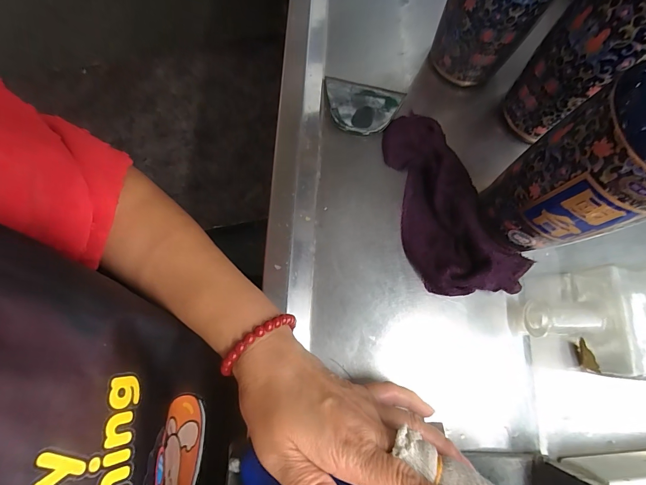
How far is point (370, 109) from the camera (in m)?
0.340
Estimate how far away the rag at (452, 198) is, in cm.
31.2
